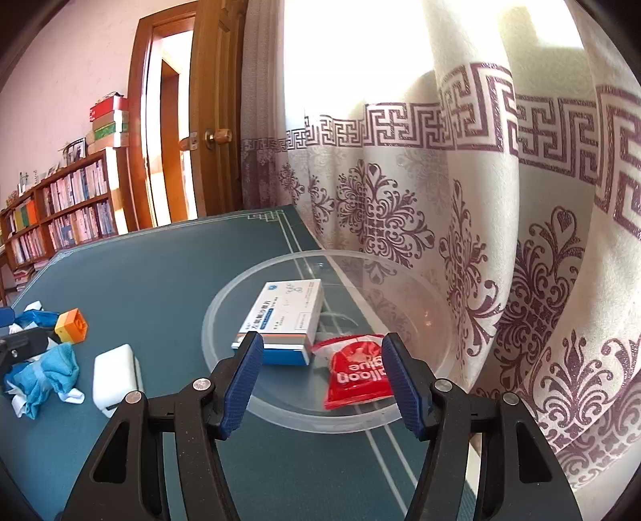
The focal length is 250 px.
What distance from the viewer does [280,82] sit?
658mm

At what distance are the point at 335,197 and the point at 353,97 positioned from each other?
0.178m

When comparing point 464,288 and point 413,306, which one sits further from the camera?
point 413,306

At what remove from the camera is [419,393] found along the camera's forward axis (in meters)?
0.071

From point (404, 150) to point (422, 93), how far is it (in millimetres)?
67

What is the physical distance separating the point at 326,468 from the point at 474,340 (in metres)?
0.125

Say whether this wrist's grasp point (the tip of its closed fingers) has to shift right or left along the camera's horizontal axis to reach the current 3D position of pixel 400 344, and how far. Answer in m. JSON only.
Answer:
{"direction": "right", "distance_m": 0.034}

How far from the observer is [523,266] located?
0.425ft

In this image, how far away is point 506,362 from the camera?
0.151 metres

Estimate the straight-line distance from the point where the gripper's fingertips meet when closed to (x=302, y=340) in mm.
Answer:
61

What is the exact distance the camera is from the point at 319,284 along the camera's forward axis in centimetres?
25.1

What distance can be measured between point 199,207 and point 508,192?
766 millimetres

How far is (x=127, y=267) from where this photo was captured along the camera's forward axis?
349 mm

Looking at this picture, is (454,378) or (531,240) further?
(454,378)

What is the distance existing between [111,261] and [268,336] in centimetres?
43.2

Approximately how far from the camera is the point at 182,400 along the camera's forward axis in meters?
0.063

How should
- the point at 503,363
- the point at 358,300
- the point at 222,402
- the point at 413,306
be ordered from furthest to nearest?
the point at 358,300
the point at 413,306
the point at 503,363
the point at 222,402

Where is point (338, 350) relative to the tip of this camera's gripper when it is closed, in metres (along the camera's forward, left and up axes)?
(0.052, -0.012, -0.024)

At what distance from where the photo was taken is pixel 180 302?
0.898 ft

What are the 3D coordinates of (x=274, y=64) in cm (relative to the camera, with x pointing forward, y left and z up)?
(71.7, 18.8, 83.1)

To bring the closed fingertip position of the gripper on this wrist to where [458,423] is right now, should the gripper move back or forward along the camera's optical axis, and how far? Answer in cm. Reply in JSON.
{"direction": "back", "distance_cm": 7.5}

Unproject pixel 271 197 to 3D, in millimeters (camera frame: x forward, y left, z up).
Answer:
(962, 204, 302)

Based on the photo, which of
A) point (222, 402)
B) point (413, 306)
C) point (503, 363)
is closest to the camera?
point (222, 402)

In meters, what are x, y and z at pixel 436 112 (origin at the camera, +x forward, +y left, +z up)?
(0.181, -0.110, 0.152)

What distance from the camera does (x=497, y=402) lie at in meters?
0.062

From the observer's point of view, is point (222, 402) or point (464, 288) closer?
point (222, 402)

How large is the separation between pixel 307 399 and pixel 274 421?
4.9 centimetres
